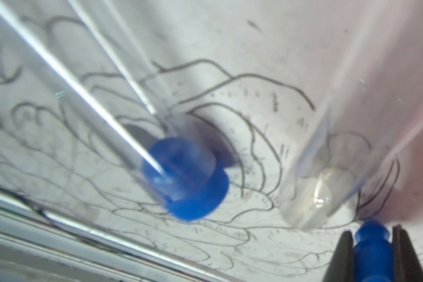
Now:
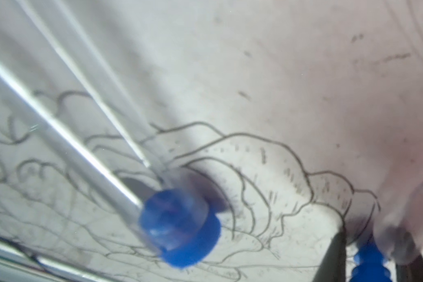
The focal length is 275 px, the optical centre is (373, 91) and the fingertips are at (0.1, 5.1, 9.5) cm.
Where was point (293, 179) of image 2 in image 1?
[306, 130]
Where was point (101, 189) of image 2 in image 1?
[103, 137]
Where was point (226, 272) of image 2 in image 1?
[235, 233]
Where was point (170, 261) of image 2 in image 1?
[177, 215]
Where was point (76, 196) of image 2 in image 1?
[76, 145]
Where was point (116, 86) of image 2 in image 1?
[110, 12]
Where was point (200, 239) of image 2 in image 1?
[207, 192]
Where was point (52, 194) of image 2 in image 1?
[52, 143]
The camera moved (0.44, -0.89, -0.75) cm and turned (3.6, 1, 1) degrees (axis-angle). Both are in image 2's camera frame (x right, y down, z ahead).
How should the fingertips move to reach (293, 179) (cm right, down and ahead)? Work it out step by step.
In image 1: (306, 130)
Lens distortion: small, but non-square pixels can throw off triangulation
Depth ≈ 7.8 cm
Right of the camera ≈ -2.3 cm
Down from the camera ≈ 2.3 cm
Offset = (right, down, depth) − fingertips = (-2.3, 2.3, 7.8) − (0.1, 5.1, 9.5) = (-2.4, -2.8, -1.7) cm
Would closing now pinch that exact spot? no
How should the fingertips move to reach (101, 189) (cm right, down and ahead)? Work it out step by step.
In image 1: (103, 137)
Lens distortion: small, but non-square pixels can throw off triangulation
Depth ≈ 8.2 cm
Right of the camera = (x − centre x) × depth / focal length = (101 − 373) × 8.2 / 275 = -8.1 cm
Down from the camera = (y − centre y) × depth / focal length = (189 − 91) × 8.2 / 275 = 2.9 cm
Offset = (right, down, depth) − fingertips = (-8.1, 2.9, 8.2) − (0.1, 5.1, 9.5) = (-8.2, -2.2, -1.3) cm
Would closing now pinch that exact spot? no
